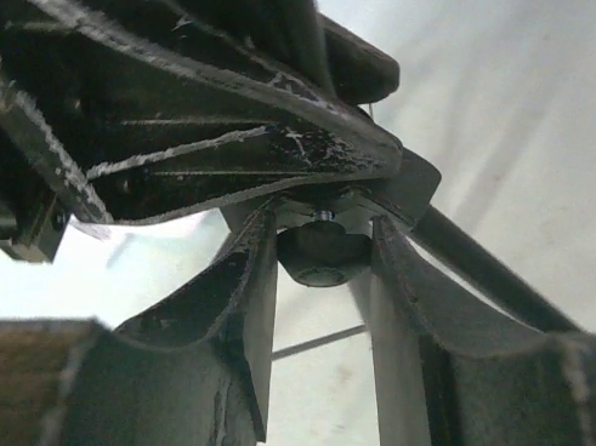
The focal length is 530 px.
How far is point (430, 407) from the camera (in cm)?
6.2
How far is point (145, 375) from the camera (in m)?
0.044
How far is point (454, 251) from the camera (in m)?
0.161
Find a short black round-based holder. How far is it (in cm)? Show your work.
Location: (323, 252)
Edge pixels: (324, 221), (324, 286)
Apparent size = 286 - 221 = 65 px
Physical size: about 1.8 cm
Depth = focal length * physical size / apparent size = 530 * 1.8 / 65 = 14.7 cm
